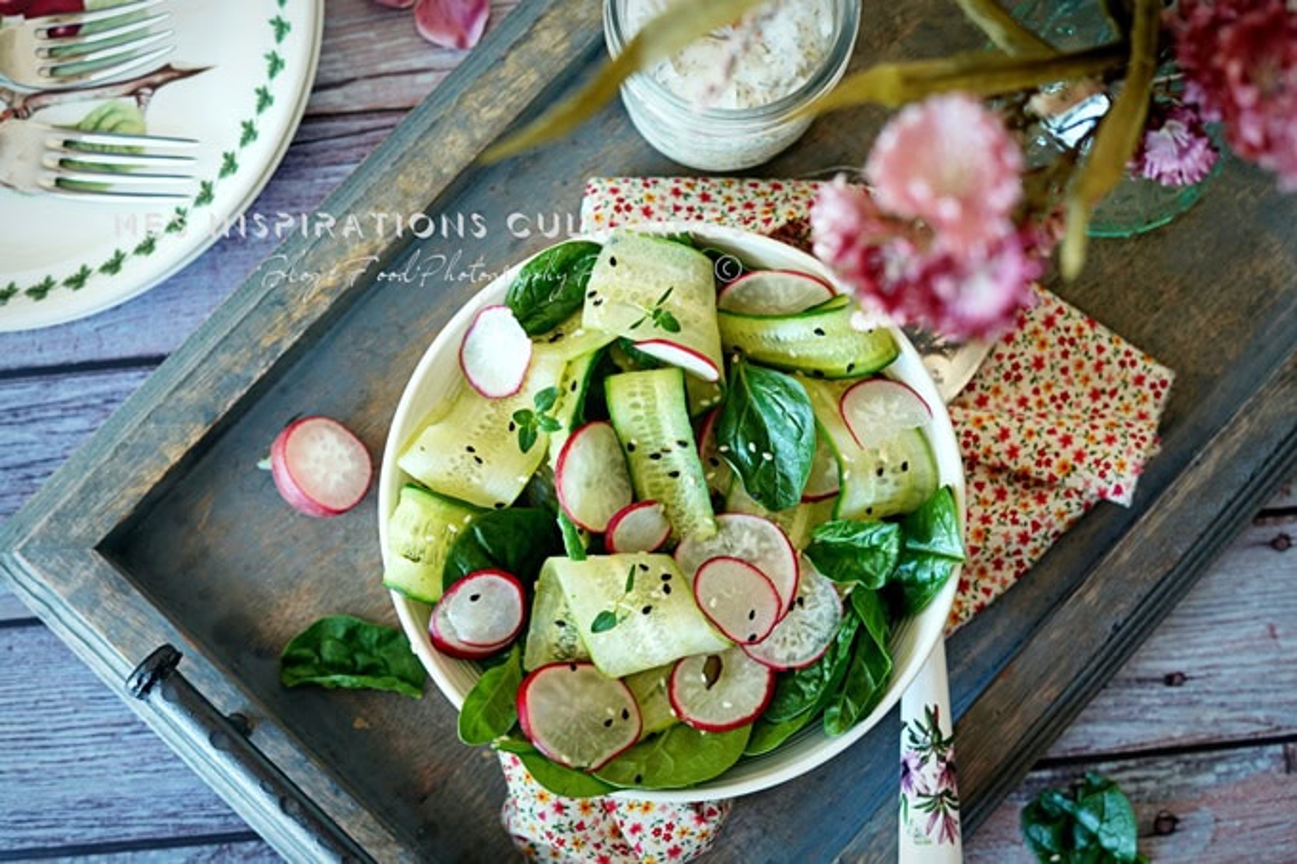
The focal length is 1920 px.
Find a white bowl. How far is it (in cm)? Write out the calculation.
Position in the image: (905, 636)
Endpoints: (412, 378), (927, 653)
Span in the image = √((927 - 412)² + (653 - 378)²) = 584 px
Real span ≈ 21.8 cm
Distance from the camera = focal length × real span / span in the image = 1920 × 21.8 / 584 = 71.7 cm
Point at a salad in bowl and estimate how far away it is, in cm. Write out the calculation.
Position in the image: (672, 515)
Endpoints: (380, 481), (958, 544)
Span in the image = √((958 - 380)² + (544 - 481)²) = 581 px
Real span ≈ 21.5 cm
Distance from the camera = focal length × real span / span in the image = 1920 × 21.5 / 581 = 71.0 cm
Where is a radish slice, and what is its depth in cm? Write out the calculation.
Position in the image: (578, 714)
Endpoints: (519, 691), (638, 739)
Span in the image = √((638 - 519)² + (739 - 691)²) = 128 px
Real span ≈ 4.6 cm
Distance from the camera = focal length × real span / span in the image = 1920 × 4.6 / 128 = 69.0 cm
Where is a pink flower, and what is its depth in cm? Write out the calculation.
Position in the image: (924, 266)
Endpoints: (811, 227), (1030, 304)
Span in the image = √((1030 - 811)² + (304 - 227)²) = 232 px
Real span ≈ 6.4 cm
Distance from the camera = focal length × real span / span in the image = 1920 × 6.4 / 232 = 53.0 cm
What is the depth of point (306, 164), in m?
0.854
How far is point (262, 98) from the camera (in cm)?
82.5
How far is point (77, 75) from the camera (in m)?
0.826
